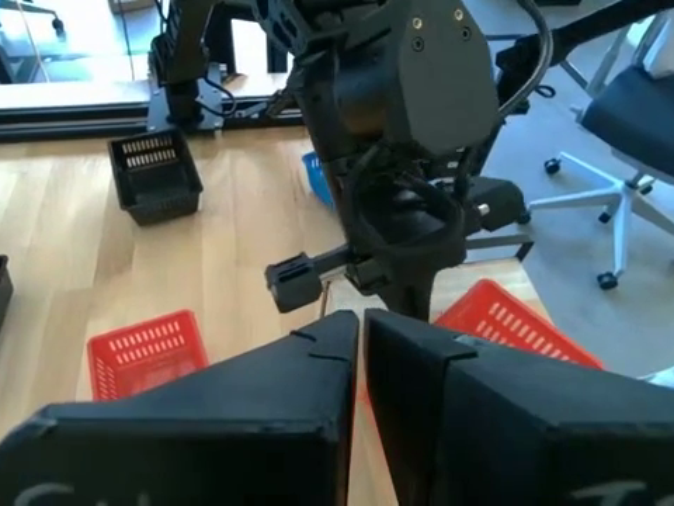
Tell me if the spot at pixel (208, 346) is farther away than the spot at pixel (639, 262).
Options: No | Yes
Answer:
No
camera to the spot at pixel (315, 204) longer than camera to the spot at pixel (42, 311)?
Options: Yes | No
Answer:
Yes
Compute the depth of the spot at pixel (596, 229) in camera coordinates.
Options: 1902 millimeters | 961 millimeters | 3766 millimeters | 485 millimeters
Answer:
1902 millimeters
